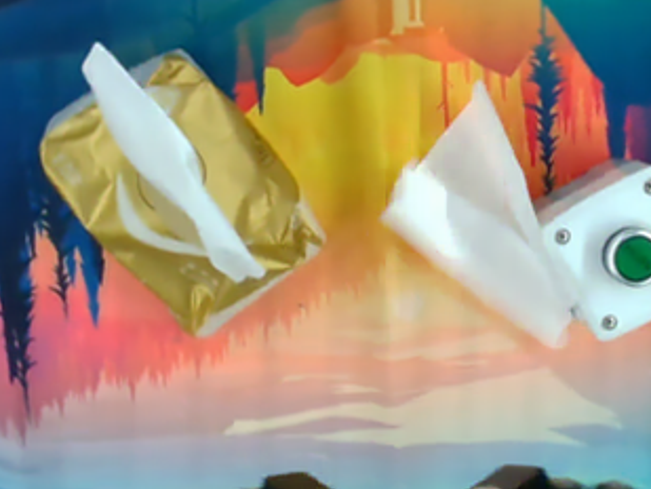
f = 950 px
### What's the distance from my viewpoint to the small white box @ (630, 253)? Report lengths in centimeters. Just the number.
46.7

### What's the depth of the spot at pixel (607, 372) in this frame? Report lengths in centimeters. Just the number.
56.2

### Find the depth of the golden packet @ (178, 194). Report lengths in centimeters. Just the number.
45.1

### So how far is the golden packet @ (178, 194) from the spot at pixel (584, 439)? Report lengths in centimeters. Just the number.
29.1

